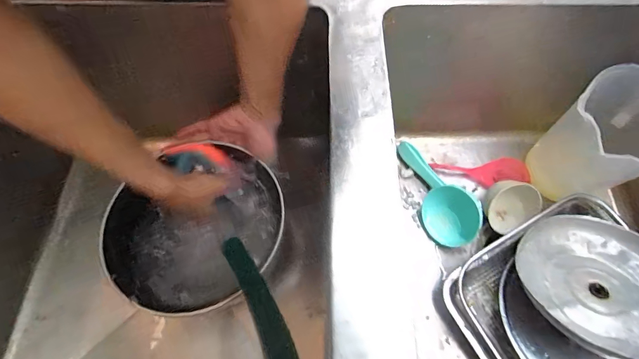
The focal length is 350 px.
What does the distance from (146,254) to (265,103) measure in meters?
0.27

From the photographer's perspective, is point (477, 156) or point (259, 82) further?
point (477, 156)

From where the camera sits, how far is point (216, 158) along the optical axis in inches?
20.69

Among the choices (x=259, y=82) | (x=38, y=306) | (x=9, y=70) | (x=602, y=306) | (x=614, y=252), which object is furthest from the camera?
(x=38, y=306)

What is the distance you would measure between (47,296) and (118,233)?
18.3 cm

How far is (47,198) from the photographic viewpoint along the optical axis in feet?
1.97

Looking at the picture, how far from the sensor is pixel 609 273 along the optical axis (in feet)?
1.61

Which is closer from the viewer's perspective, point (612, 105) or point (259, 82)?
point (259, 82)

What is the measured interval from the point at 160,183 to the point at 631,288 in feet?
2.08

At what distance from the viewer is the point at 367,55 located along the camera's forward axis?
1.205 ft

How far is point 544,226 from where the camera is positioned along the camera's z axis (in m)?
0.55

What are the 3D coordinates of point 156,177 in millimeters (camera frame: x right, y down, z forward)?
(-185, -4, 424)

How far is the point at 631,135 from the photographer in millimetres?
505

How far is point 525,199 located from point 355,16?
425mm

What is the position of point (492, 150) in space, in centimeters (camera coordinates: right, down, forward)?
(32.7, -5.5, 63.8)

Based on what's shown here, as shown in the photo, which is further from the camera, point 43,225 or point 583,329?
point 43,225

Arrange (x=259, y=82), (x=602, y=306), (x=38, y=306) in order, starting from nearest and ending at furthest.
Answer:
(x=259, y=82) < (x=602, y=306) < (x=38, y=306)

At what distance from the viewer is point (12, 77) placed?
1.042 feet

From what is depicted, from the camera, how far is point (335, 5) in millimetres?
397

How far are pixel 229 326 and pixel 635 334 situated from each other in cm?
54.4

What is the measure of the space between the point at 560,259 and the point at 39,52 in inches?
26.91

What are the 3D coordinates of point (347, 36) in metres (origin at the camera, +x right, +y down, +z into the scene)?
(0.032, -0.158, 0.379)

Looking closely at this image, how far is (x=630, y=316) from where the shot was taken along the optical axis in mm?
441
